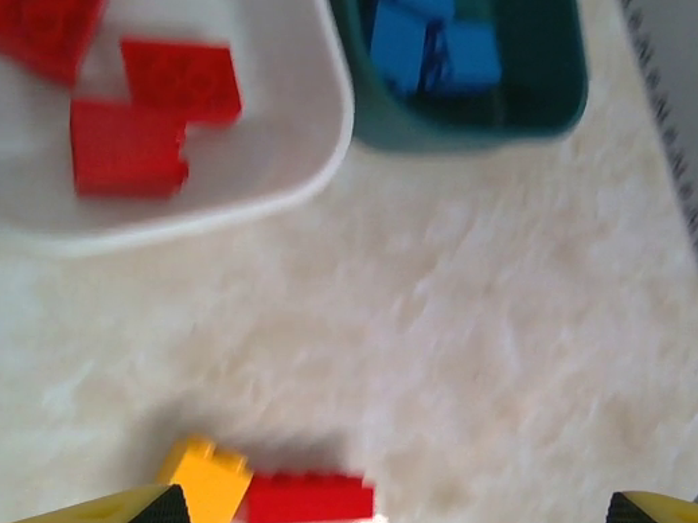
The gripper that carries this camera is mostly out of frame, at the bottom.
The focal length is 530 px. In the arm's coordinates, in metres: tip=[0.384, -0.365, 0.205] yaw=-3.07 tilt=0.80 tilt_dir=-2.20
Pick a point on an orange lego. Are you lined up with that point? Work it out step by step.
Orange lego: pixel (211, 475)
Where the gripper would land if it went straight down: (186, 435)
Gap right in the image ≈ 0.008 m
Gap up in the image ≈ -0.016 m
Image right, in the arm's axes = (cos(yaw), sin(yaw)) = (cos(-3.07), sin(-3.07)) = (-0.997, -0.072)
Image up, in the arm's axes = (-sin(yaw), cos(yaw)) = (0.072, -0.997)
Move = gap right × image right + gap up × image up = 0.008 × (-0.997, -0.072) + (-0.016) × (0.072, -0.997) = (-0.009, 0.015) m
Target = tip + move = (0.384, -0.365) + (-0.009, 0.015) = (0.375, -0.350) m
Distance to move = √((-0.009)² + 0.015²) = 0.017 m
Lined up (within 0.02 m)? 0.017 < 0.02, so yes
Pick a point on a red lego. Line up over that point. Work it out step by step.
Red lego: pixel (184, 78)
Where the gripper would land if it went straight down: (186, 435)
Gap right in the image ≈ -0.014 m
Gap up in the image ≈ 0.158 m
Image right, in the arm's axes = (cos(yaw), sin(yaw)) = (cos(-3.07), sin(-3.07)) = (-0.997, -0.072)
Image up, in the arm's axes = (-sin(yaw), cos(yaw)) = (0.072, -0.997)
Move = gap right × image right + gap up × image up = -0.014 × (-0.997, -0.072) + 0.158 × (0.072, -0.997) = (0.025, -0.157) m
Target = tip + move = (0.384, -0.365) + (0.025, -0.157) = (0.409, -0.522) m
Distance to move = √(0.025² + (-0.157)²) = 0.159 m
Lined up before the move (within 0.02 m)? 0.159 ≥ 0.02, so no
